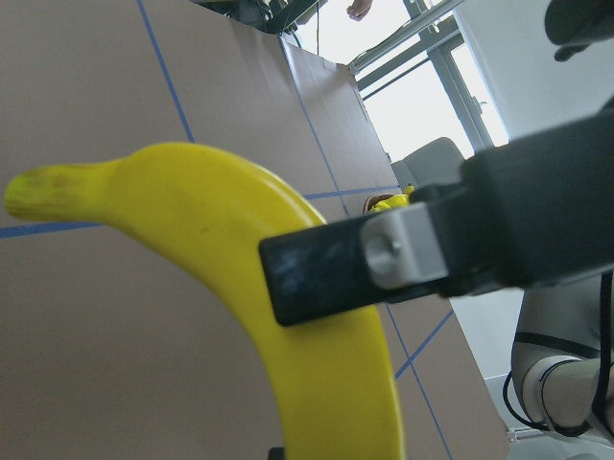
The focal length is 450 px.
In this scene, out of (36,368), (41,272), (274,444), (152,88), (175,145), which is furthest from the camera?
(152,88)

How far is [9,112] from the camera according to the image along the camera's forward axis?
463 millimetres

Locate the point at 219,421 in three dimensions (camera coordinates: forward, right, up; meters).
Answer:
(0.528, -0.104, -0.225)

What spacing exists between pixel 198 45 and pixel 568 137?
786 mm

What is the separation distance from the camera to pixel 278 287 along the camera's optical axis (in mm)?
120

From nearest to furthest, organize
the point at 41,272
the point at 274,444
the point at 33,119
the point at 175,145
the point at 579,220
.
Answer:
the point at 579,220 < the point at 175,145 < the point at 41,272 < the point at 33,119 < the point at 274,444

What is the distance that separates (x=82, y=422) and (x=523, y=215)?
43.8 centimetres

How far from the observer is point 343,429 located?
0.131 metres

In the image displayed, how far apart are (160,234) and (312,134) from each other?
2.923 ft

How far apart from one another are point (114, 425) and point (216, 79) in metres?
0.583

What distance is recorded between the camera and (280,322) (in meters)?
0.121

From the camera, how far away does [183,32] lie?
30.01 inches

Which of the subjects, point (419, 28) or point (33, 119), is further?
point (419, 28)

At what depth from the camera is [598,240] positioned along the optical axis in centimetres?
10.0

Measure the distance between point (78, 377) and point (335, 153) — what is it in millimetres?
778

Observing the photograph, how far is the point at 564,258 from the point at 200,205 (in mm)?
102

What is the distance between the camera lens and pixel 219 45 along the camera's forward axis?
83.7cm

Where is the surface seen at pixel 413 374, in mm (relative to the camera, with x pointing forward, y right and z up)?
(964, 231, -308)

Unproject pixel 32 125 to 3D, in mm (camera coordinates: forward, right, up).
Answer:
(478, -296, 115)

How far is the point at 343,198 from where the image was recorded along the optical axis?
1015 mm

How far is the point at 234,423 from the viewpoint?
54.4 cm

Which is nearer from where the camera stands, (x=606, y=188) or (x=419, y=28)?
(x=606, y=188)

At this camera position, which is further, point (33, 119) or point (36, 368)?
point (33, 119)
